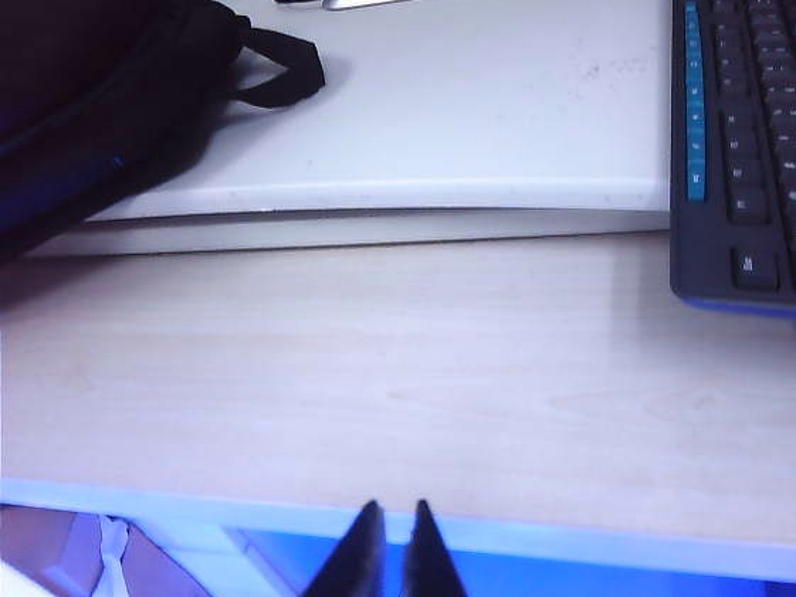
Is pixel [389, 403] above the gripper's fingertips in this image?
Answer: Yes.
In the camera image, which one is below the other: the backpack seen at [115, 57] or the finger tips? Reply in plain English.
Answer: In the camera image, the finger tips are below the backpack seen at [115, 57].
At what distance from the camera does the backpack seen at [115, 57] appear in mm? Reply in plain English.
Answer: That's 405 mm.
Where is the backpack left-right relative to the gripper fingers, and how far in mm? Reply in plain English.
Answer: Looks like 215 mm to the left.
